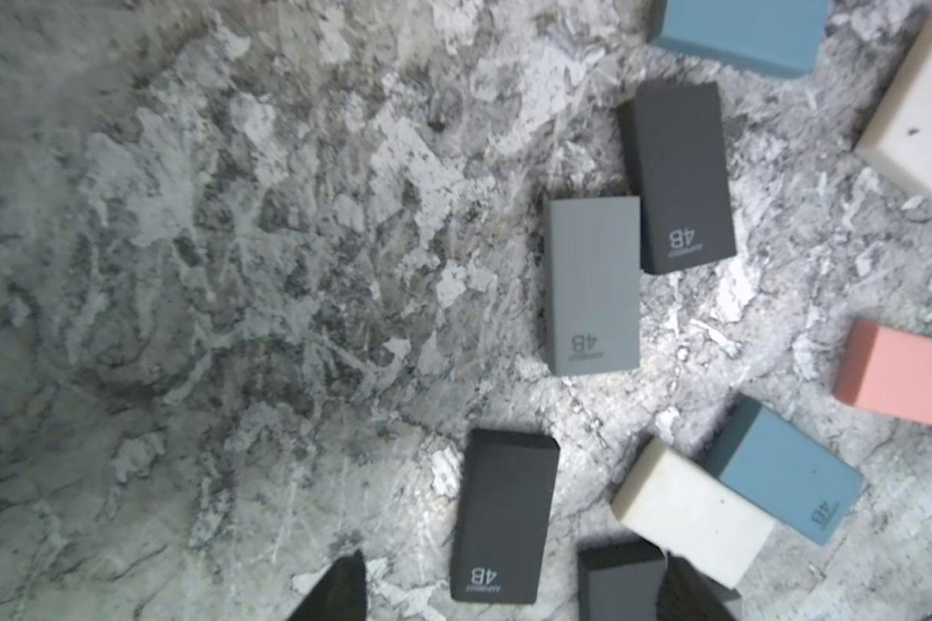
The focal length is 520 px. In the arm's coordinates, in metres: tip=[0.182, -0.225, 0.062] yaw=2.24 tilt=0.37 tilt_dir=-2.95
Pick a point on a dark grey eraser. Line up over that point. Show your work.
Dark grey eraser: pixel (620, 620)
Where the gripper would land: (473, 467)
Error right in the image ≈ 0.015 m
Error up in the image ≈ 0.003 m
Image right, in the arm's axes = (cos(yaw), sin(yaw)) = (cos(2.24), sin(2.24)) = (-0.620, 0.784)
Image up, in the arm's axes = (-sin(yaw), cos(yaw)) = (-0.784, -0.620)
Move = error right * image right + error up * image up = 0.015 * (-0.620, 0.784) + 0.003 * (-0.784, -0.620) = (-0.012, 0.010) m
Goal = tip + move = (0.182, -0.225) + (-0.012, 0.010) = (0.170, -0.215) m
Distance to move = sqrt((-0.012)^2 + 0.010^2) = 0.016 m
Lined up to begin with (within 0.02 m)? 0.016 < 0.02, so yes
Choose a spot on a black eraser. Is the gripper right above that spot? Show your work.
Black eraser: pixel (504, 515)
Where the gripper would land: (473, 467)
Error right in the image ≈ 0.007 m
Error up in the image ≈ -0.013 m
Image right, in the arm's axes = (cos(yaw), sin(yaw)) = (cos(2.24), sin(2.24)) = (-0.620, 0.784)
Image up, in the arm's axes = (-sin(yaw), cos(yaw)) = (-0.784, -0.620)
Move = error right * image right + error up * image up = 0.007 * (-0.620, 0.784) + (-0.013) * (-0.784, -0.620) = (0.006, 0.014) m
Goal = tip + move = (0.182, -0.225) + (0.006, 0.014) = (0.188, -0.211) m
Distance to move = sqrt(0.006^2 + 0.014^2) = 0.015 m
Lined up (within 0.02 m)? 0.015 < 0.02, so yes
